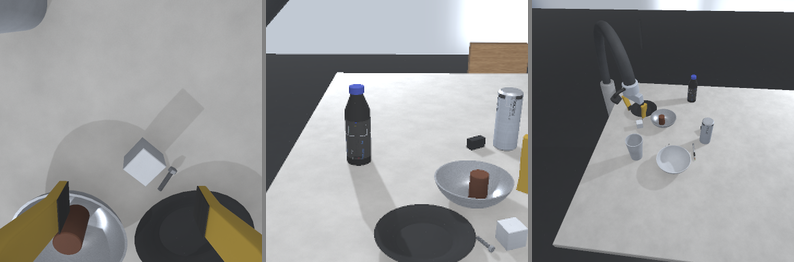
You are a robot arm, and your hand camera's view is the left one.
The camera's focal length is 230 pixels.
How should I move — left/right, up/down — so the gripper aims at the plate seen at 181,239?
A) left by 6.8 cm; up by 13.3 cm
B) right by 6.8 cm; down by 13.3 cm
C) left by 6.8 cm; down by 13.3 cm
D) right by 6.8 cm; up by 13.3 cm
-> B) right by 6.8 cm; down by 13.3 cm
Tell me which way, left or right, the TCP should go for the cylinder.
A) right
B) left
-> B) left
Along the approach axis only, how far from the fingertips to the bowl seen at 95,248?
A) 22.4 cm
B) 11.4 cm
C) 44.3 cm
D) 87.4 cm
-> B) 11.4 cm
Is the bolt seen at 167,177 on the left or right of the gripper as seen in the photo?
A) right
B) left
-> A) right
In 3D, how far are the fingertips from the cube seen at 144,161?
A) 8.2 cm
B) 11.9 cm
C) 3.9 cm
D) 5.6 cm
-> A) 8.2 cm
Along the approach vector, what's the offset from the TCP to the bolt seen at 167,177?
A) 2.5 cm
B) 10.8 cm
C) 5.3 cm
-> B) 10.8 cm
Would the jaws have to travel up or down in the wrist-cam image to be aimed directly at the bowl seen at 95,248?
A) down
B) up
-> A) down
Measure the sideways offset of the bowl seen at 95,248 from the jaws.
A) right by 4.9 cm
B) left by 4.9 cm
-> B) left by 4.9 cm
